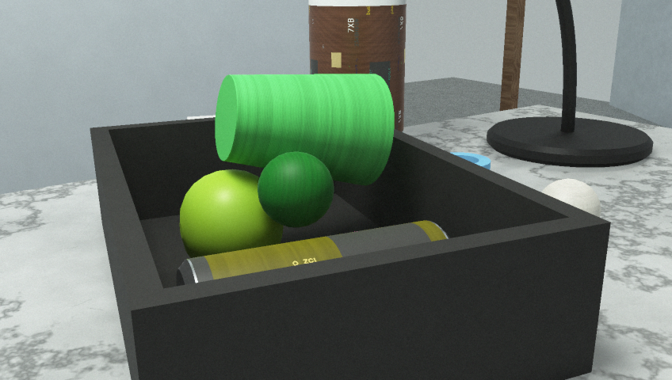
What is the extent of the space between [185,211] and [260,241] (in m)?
0.047

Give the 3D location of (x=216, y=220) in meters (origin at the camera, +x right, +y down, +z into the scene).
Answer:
(-0.067, 0.017, 0.362)

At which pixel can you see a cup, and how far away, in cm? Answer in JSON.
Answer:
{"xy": [307, 121], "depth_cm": 36.9}

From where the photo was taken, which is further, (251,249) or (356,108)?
(356,108)

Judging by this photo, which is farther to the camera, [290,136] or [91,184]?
[91,184]

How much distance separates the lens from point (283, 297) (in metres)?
0.230

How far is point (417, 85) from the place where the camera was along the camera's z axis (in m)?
6.267

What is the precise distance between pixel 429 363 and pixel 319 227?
0.223m

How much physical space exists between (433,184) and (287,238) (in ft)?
0.386

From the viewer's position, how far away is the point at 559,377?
0.297 m

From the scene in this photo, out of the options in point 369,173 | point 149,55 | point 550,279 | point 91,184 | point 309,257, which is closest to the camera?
point 550,279

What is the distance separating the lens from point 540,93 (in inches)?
227.01

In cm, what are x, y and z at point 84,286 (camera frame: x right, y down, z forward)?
(-15.3, 5.9, 39.4)

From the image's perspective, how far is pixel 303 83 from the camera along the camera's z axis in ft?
1.239

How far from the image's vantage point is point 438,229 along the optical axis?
1.078ft

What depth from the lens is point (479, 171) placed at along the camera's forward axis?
357 millimetres

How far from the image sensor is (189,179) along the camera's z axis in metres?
0.501

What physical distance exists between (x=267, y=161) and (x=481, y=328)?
0.540 feet
